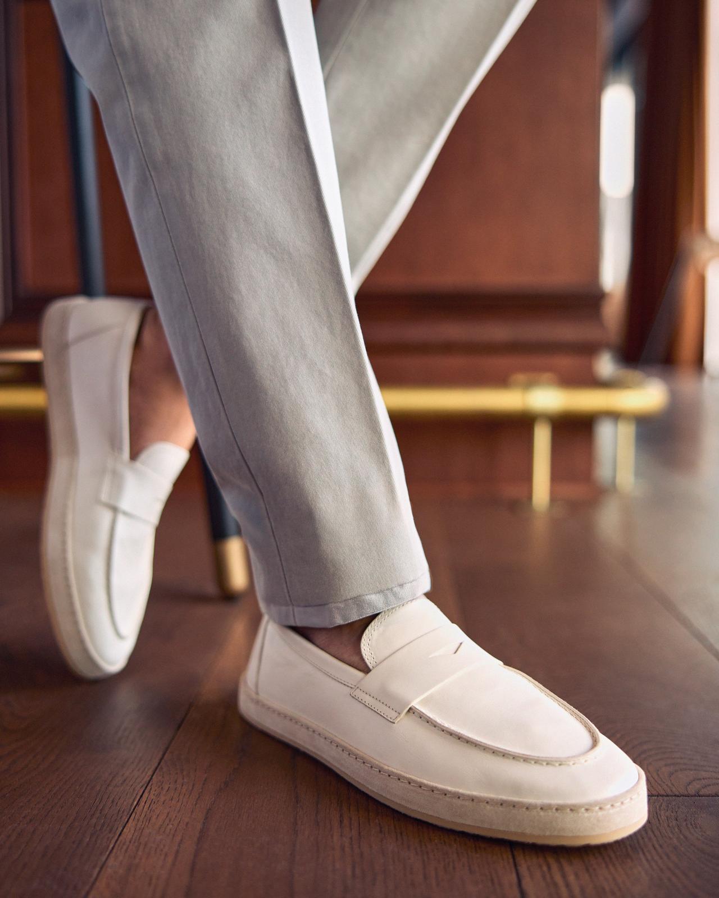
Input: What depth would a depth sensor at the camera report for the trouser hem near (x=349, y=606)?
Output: 74.5 cm
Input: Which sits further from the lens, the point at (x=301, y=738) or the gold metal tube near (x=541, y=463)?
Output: the gold metal tube near (x=541, y=463)
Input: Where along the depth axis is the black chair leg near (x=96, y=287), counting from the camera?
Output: 119.2 cm
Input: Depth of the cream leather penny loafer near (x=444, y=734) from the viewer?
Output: 72.0 cm
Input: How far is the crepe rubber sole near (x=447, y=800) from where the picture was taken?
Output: 70.3 cm
